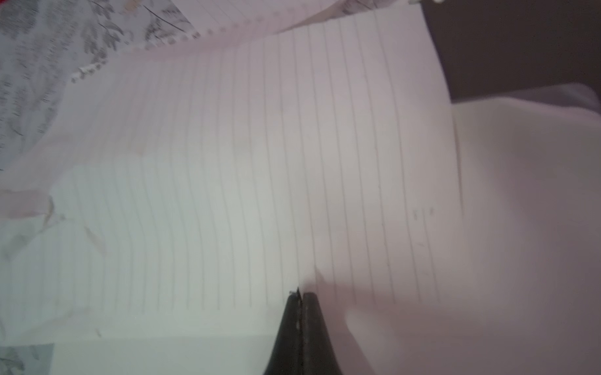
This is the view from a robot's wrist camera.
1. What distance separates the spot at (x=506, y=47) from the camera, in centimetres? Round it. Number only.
10
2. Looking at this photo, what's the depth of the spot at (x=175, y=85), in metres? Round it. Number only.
0.13
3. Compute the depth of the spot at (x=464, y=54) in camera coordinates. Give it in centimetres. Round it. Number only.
11
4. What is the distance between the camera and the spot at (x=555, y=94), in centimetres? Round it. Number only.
10
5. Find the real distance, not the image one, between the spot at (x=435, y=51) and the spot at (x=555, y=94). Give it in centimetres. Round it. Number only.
5
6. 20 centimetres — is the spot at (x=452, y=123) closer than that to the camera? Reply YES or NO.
YES
